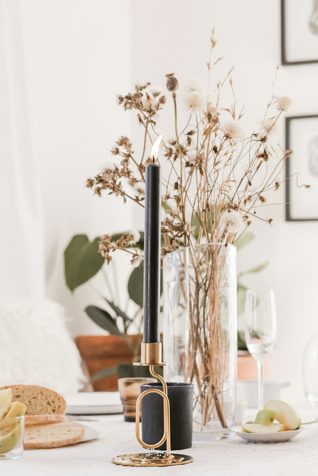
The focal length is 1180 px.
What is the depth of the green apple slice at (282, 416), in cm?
182.5
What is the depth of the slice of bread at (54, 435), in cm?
181.3
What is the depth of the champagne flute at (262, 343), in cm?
211.2
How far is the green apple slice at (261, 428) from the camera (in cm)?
180.5
